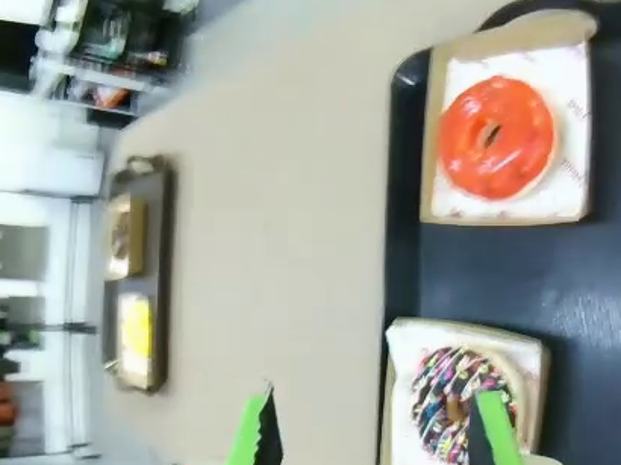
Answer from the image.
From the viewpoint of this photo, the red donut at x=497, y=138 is 14 inches away.
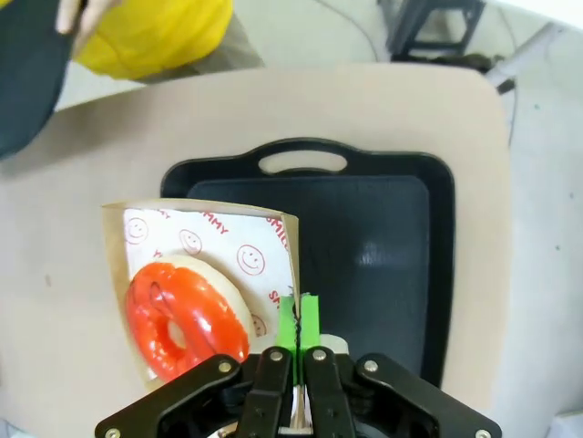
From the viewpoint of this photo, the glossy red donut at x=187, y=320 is 6 inches away.
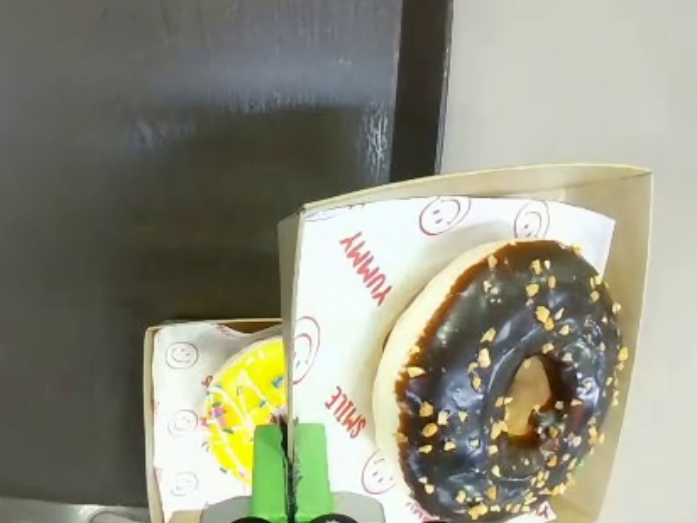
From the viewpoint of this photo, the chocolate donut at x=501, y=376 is 6 inches away.
